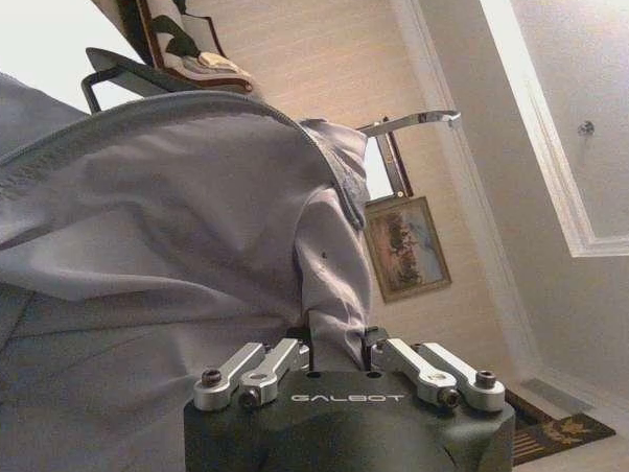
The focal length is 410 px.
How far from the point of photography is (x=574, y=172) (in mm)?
2589

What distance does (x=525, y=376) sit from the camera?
352.7 centimetres

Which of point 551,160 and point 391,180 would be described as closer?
point 551,160

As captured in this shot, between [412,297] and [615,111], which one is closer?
[615,111]

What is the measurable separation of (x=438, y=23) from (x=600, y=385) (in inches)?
123.45

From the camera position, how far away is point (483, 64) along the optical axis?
3068mm

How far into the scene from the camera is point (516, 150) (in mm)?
2976

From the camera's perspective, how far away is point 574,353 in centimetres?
300.1

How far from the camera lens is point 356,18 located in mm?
3875

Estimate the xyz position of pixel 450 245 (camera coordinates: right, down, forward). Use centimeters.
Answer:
(122.5, 9.0, 367.3)

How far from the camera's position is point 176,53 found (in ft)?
10.137

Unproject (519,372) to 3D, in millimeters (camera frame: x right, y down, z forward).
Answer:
(1806, 1201, 3556)

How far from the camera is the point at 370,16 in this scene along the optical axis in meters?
3.874

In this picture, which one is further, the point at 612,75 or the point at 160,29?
the point at 160,29

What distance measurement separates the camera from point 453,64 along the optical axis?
11.531ft

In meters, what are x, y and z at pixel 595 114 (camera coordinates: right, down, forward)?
(1.570, -0.682, 2.279)

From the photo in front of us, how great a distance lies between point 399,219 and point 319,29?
1.953 metres

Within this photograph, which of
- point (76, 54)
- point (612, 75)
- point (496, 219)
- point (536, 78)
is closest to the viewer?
point (76, 54)

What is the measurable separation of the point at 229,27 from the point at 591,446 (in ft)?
14.092

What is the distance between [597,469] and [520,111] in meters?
2.145

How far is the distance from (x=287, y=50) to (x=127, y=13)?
1386 mm

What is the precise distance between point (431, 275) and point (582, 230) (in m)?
1.293

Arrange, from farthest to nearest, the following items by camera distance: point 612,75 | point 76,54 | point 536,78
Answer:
point 536,78, point 612,75, point 76,54
